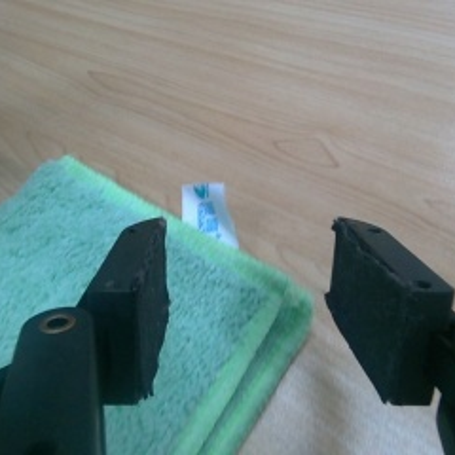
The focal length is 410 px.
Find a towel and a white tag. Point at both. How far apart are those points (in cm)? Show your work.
Towel: at (16, 270), depth: about 15.2 cm
White tag: at (205, 213), depth: about 15.0 cm
Gap across the image: about 7.3 cm
Depth gap = 15.2 - 15.0 = 0.2 cm
Total distance = sqrt(gap across the image^2 + depth gap^2) = sqrt(7.3^2 + 0.2^2) = 7.3 cm
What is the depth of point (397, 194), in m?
0.17
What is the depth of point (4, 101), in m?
0.23
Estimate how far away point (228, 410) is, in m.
0.12
